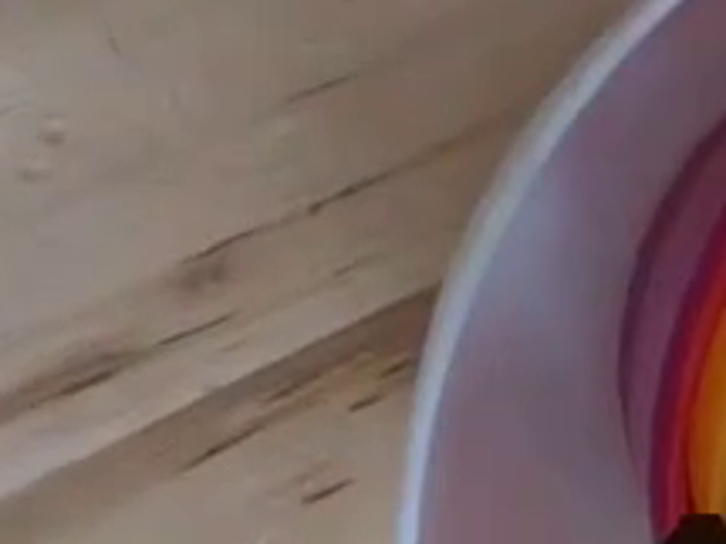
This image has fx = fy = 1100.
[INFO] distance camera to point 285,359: 17 centimeters
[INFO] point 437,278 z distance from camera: 17 centimeters
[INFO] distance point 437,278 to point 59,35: 6 centimeters
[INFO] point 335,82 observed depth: 16 centimeters
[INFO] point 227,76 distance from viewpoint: 16 centimeters
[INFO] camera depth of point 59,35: 16 centimeters
